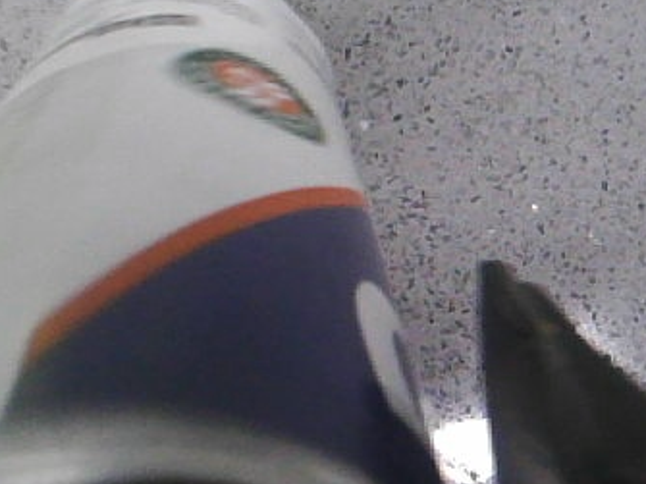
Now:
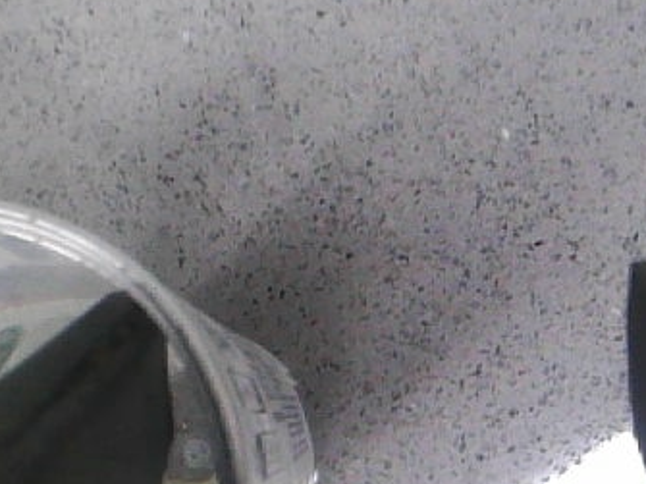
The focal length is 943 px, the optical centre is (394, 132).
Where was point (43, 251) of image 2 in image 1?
moved
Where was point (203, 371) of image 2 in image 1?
moved
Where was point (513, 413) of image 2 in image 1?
[400, 82]
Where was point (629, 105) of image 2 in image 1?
out of view
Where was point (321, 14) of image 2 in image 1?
out of view
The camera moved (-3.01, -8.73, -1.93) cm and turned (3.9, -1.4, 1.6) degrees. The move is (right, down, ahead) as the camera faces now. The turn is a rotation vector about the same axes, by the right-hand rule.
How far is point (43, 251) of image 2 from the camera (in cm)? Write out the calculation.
Match in image 1: it moved, so can't triangulate
Estimated depth ≈ 12.0 cm
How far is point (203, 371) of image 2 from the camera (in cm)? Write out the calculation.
Match in image 1: it moved, so can't triangulate
Estimated depth ≈ 11.2 cm
